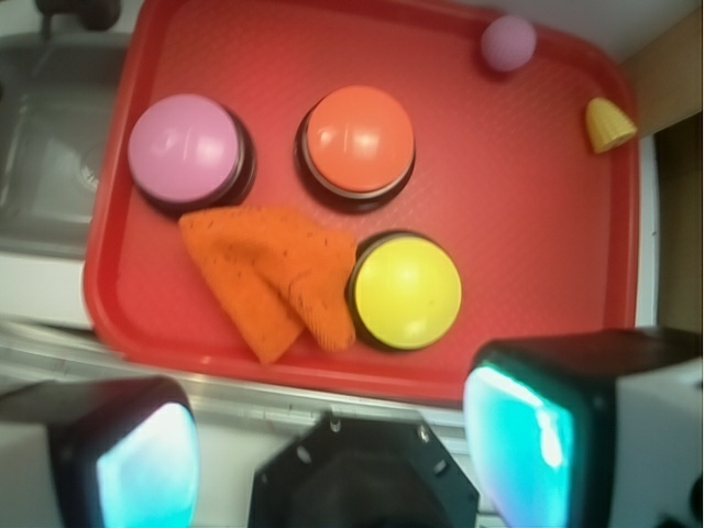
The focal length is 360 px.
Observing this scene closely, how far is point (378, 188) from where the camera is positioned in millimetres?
239

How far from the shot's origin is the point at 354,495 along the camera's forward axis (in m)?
0.20

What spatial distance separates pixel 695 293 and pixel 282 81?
39.8cm

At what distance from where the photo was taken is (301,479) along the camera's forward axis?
8.79 inches

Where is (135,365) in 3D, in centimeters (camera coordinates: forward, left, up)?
(24.4, 13.7, -6.6)

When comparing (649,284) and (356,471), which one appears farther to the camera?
(649,284)

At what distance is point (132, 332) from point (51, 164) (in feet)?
0.47

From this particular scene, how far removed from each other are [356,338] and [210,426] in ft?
0.39

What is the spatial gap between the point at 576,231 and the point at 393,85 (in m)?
0.19

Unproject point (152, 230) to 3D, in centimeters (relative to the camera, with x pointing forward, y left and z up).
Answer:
(25.7, 13.1, 2.8)

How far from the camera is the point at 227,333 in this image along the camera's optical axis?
25.4cm

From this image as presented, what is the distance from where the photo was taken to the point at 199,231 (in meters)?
0.20

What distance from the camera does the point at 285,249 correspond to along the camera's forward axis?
0.687 ft

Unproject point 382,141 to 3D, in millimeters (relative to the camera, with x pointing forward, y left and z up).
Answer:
(239, -32, 85)

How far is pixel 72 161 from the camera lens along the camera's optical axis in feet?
0.84

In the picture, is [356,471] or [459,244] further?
[459,244]

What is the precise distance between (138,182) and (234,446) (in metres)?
0.19

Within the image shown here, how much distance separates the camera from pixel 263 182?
26.7 centimetres

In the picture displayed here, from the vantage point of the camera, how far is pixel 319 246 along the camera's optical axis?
0.22 m

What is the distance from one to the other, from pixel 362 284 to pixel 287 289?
49 millimetres

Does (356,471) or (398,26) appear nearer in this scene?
(356,471)
